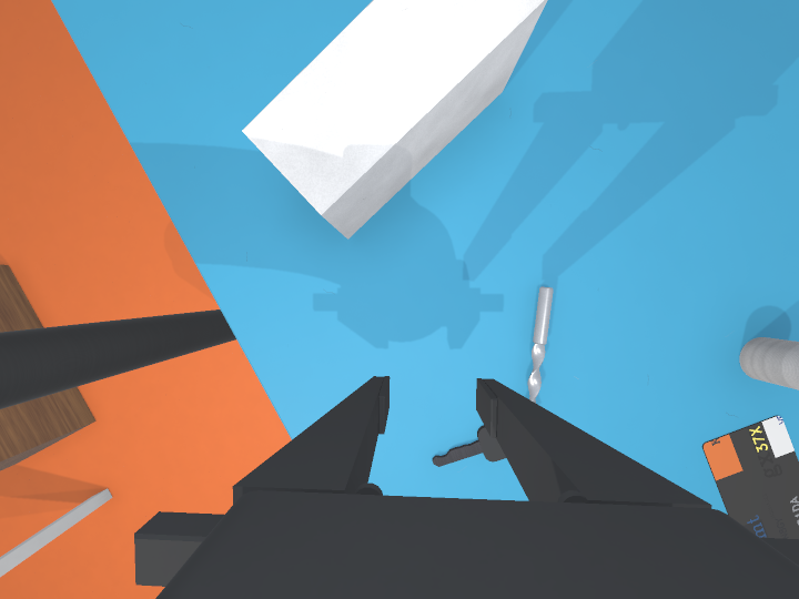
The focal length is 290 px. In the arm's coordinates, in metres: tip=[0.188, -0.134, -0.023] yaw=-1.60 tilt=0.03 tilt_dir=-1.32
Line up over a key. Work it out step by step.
Key: pixel (473, 449)
Where the gripper would land: (424, 361)
Offset right in the image: about 0.033 m
Offset up in the image: about -0.058 m
Image right, in the arm's axes = (cos(yaw), sin(yaw)) = (cos(-1.60), sin(-1.60)) = (-0.029, -1.000)
Image up, in the arm's axes = (-sin(yaw), cos(yaw)) = (1.000, -0.029)
Move = offset right * image right + offset up * image up = 0.033 * (-0.029, -1.000) + (-0.058) * (1.000, -0.029) = (-0.059, -0.031) m
Target = tip + move = (0.188, -0.134) + (-0.059, -0.031) = (0.129, -0.165) m
Distance to move = sqrt((-0.059)^2 + (-0.031)^2) = 0.067 m
Lined up before the move (within 0.02 m)? 0.067 >= 0.02, so no
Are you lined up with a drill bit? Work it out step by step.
Drill bit: pixel (539, 339)
Where the gripper would land: (424, 361)
Offset right in the image: about 0.073 m
Offset up in the image: about 0.016 m
Image right, in the arm's axes = (cos(yaw), sin(yaw)) = (cos(-1.60), sin(-1.60)) = (-0.029, -1.000)
Image up, in the arm's axes = (-sin(yaw), cos(yaw)) = (1.000, -0.029)
Move = offset right * image right + offset up * image up = 0.073 * (-0.029, -1.000) + 0.016 * (1.000, -0.029) = (0.014, -0.073) m
Target = tip + move = (0.188, -0.134) + (0.014, -0.073) = (0.202, -0.207) m
Distance to move = sqrt(0.014^2 + (-0.073)^2) = 0.074 m
Lined up (within 0.02 m)? 0.074 >= 0.02, so no
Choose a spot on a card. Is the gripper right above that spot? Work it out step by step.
Card: pixel (758, 477)
Where the gripper would land: (424, 361)
Offset right in the image: about 0.221 m
Offset up in the image: about -0.075 m
Image right, in the arm's axes = (cos(yaw), sin(yaw)) = (cos(-1.60), sin(-1.60)) = (-0.029, -1.000)
Image up, in the arm's axes = (-sin(yaw), cos(yaw)) = (1.000, -0.029)
Move = offset right * image right + offset up * image up = 0.221 * (-0.029, -1.000) + (-0.075) * (1.000, -0.029) = (-0.081, -0.219) m
Target = tip + move = (0.188, -0.134) + (-0.081, -0.219) = (0.107, -0.353) m
Distance to move = sqrt((-0.081)^2 + (-0.219)^2) = 0.233 m
Lined up (within 0.02 m)? 0.233 >= 0.02, so no
